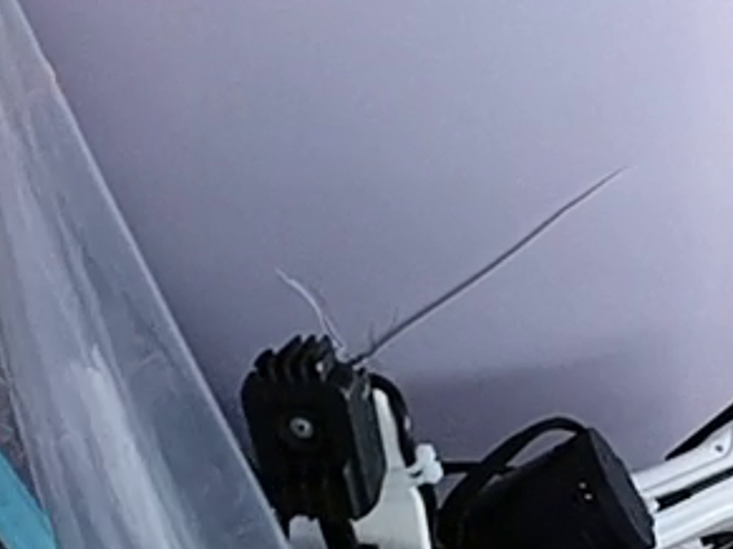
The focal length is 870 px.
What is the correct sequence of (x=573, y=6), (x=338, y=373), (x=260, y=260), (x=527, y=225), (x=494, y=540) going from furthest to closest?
(x=260, y=260)
(x=527, y=225)
(x=573, y=6)
(x=494, y=540)
(x=338, y=373)

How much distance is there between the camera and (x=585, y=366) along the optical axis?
705 mm

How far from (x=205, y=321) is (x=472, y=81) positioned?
334 millimetres

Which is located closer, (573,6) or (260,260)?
(573,6)

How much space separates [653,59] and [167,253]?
469 mm

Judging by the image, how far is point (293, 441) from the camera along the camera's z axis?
10.17 inches

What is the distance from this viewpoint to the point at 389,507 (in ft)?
0.893

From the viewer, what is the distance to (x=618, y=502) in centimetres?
30.6

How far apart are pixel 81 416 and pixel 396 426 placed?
164 millimetres

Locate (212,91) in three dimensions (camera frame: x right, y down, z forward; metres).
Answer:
(-0.138, -0.165, 0.760)

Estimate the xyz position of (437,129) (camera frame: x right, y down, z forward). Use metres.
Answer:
(0.057, -0.119, 0.703)

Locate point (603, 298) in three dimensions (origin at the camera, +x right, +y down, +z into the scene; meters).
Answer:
(0.193, 0.018, 0.689)

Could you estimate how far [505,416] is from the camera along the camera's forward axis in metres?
0.738

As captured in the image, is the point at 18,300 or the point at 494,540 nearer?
the point at 18,300

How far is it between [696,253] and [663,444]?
168mm

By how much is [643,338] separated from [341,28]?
0.360m

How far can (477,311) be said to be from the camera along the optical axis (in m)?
0.726

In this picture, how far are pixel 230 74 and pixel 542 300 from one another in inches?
13.25

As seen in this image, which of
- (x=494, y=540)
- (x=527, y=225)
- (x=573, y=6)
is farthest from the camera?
(x=527, y=225)

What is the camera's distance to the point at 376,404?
0.261 meters

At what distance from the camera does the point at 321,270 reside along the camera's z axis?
0.763m

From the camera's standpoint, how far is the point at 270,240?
0.772 meters
